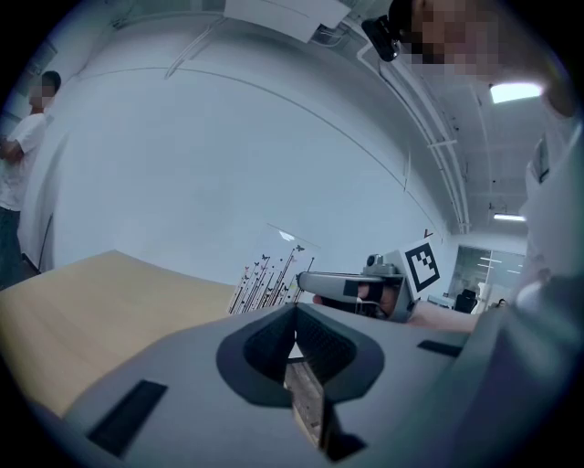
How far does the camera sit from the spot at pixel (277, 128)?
766 mm
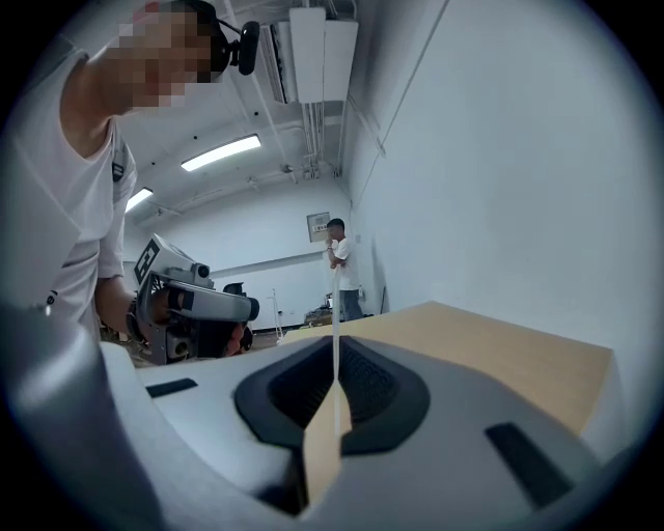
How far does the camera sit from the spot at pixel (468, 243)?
589 mm
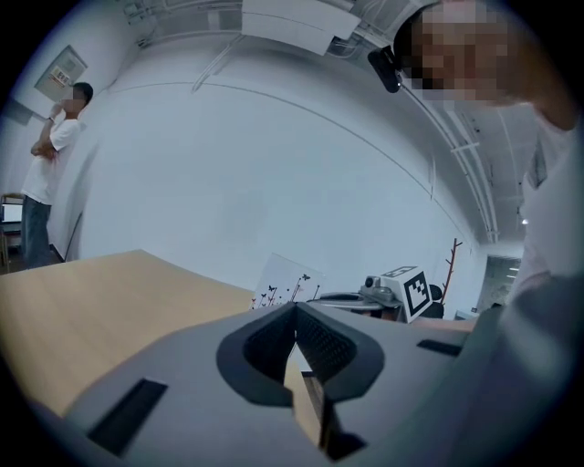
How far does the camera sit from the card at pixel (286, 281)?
192 mm
